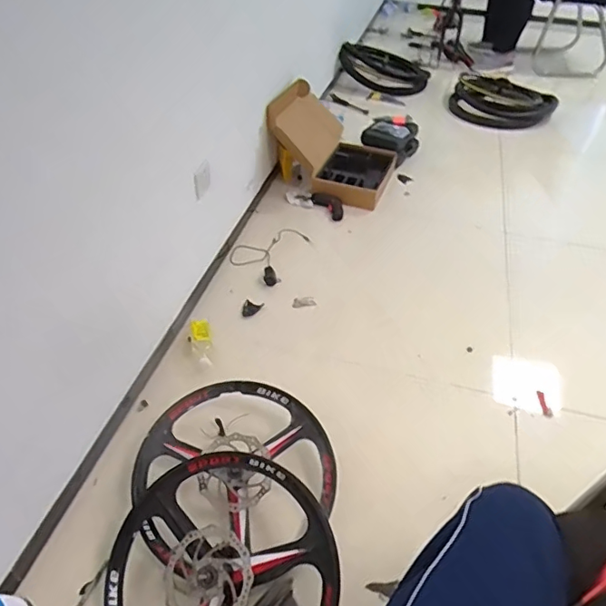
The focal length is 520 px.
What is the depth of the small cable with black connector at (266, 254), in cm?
178.0
